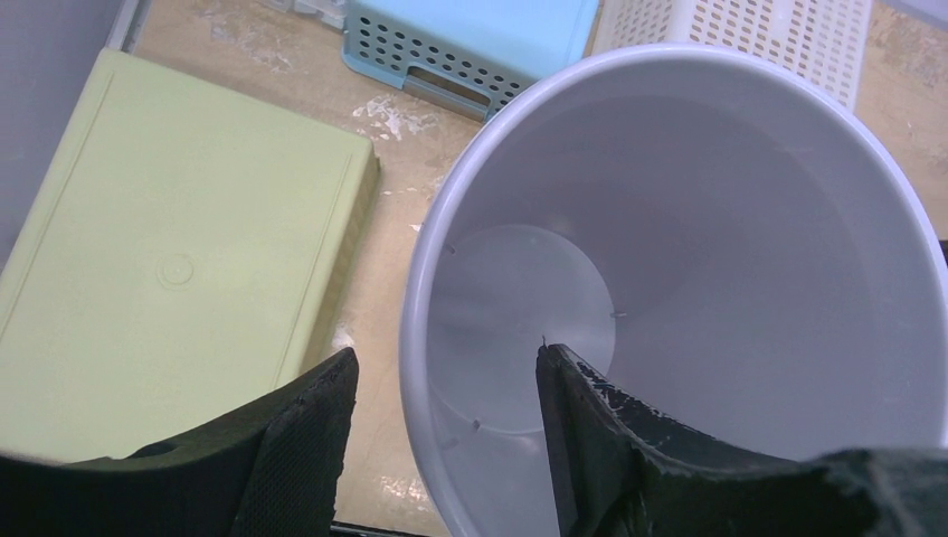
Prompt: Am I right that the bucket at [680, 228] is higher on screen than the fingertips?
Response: Yes.

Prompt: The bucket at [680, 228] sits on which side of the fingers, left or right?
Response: That's right.

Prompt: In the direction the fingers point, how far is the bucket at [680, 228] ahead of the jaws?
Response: 6.5 inches ahead.

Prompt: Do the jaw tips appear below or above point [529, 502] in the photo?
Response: The jaw tips appear above point [529, 502] in the photo.

